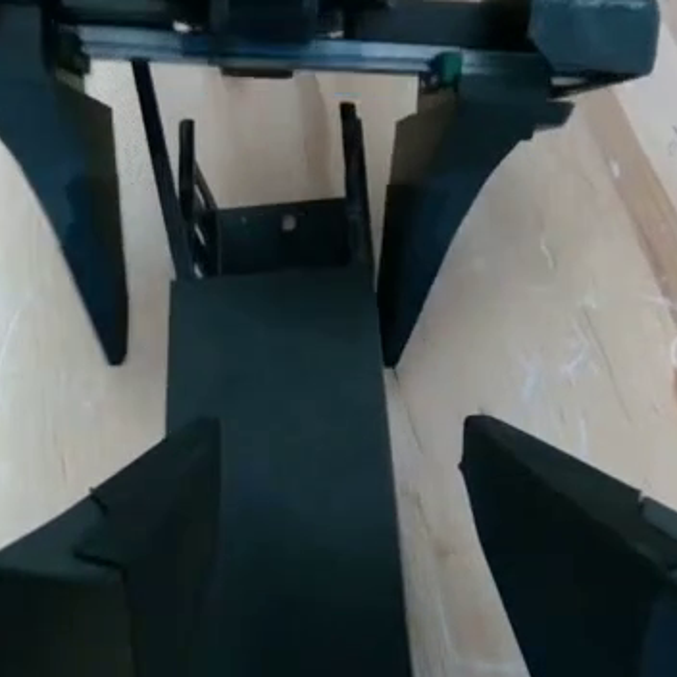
sideways and up-down end effector shift to the bar @ [283, 479]:
1.3 cm left and 1.8 cm down
the bar @ [283, 479] z distance from camera:
13.3 cm
